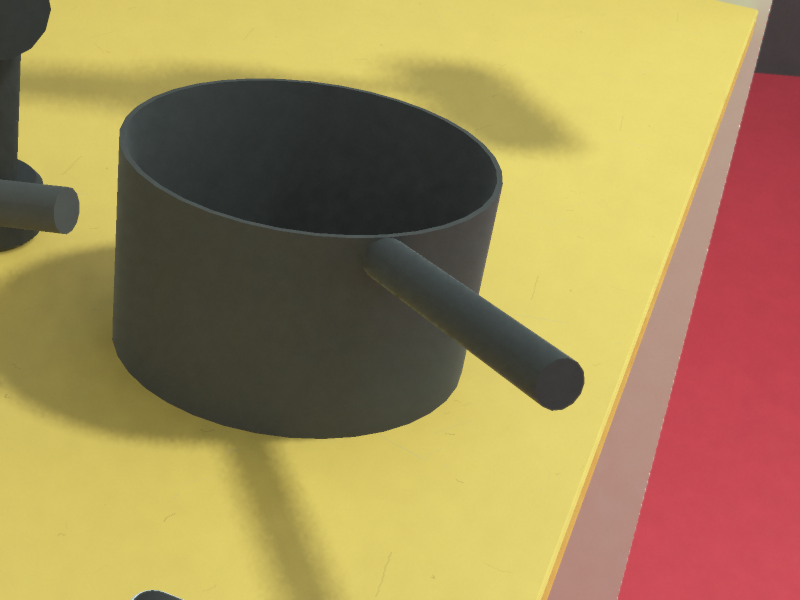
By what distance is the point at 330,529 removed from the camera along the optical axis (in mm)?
749

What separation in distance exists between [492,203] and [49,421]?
0.804 feet

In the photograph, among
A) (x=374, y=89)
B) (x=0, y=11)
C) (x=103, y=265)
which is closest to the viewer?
(x=0, y=11)

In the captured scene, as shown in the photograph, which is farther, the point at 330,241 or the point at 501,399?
the point at 501,399

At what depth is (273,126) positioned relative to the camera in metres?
0.935

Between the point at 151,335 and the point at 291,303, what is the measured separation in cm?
8.6

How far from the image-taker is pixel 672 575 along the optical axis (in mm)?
2213

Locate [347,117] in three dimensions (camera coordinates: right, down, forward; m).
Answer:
(-0.030, -0.105, 0.935)

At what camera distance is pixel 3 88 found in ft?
2.966

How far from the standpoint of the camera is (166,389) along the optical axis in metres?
0.820

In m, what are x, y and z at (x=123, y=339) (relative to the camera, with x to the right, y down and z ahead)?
(-0.144, 0.021, 0.843)

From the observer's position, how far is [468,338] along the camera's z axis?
670mm

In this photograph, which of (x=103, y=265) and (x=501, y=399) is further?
(x=103, y=265)

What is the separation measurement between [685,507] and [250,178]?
5.086 ft

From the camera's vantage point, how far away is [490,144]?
1.190 metres

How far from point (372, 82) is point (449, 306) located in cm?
60.7

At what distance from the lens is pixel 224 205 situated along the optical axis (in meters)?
0.947

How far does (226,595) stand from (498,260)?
0.384 m

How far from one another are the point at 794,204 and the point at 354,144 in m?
2.641

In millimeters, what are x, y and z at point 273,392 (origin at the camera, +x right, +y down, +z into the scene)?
(-62, 46, 798)

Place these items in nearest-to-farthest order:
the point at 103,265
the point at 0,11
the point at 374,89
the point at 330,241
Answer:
the point at 330,241 < the point at 0,11 < the point at 103,265 < the point at 374,89

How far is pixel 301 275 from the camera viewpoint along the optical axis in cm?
76.5
